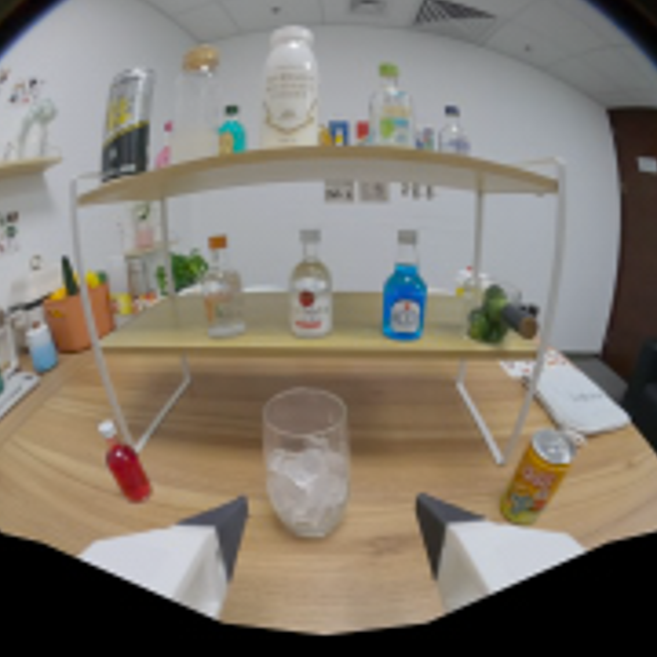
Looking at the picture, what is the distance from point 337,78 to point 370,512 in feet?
7.50

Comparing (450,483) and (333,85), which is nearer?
(450,483)

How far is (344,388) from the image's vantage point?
1.675 feet

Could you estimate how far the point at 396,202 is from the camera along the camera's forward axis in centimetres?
190.7

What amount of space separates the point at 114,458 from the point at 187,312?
8.16 inches

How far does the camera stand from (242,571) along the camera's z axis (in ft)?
0.69

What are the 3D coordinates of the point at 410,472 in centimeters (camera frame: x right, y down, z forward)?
(9.5, 16.5, 33.3)

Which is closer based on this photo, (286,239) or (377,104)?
(377,104)

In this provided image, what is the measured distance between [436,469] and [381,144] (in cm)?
34.5

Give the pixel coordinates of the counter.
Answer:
[63, 469]

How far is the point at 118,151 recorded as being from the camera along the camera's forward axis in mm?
224

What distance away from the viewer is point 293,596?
19.0 centimetres

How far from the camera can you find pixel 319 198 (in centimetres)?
192.1

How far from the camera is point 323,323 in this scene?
0.948ft

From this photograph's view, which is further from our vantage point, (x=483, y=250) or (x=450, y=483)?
(x=483, y=250)

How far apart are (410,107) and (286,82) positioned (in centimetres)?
10.6

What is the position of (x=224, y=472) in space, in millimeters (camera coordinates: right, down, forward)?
(-122, 167, 331)

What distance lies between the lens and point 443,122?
168.5 centimetres
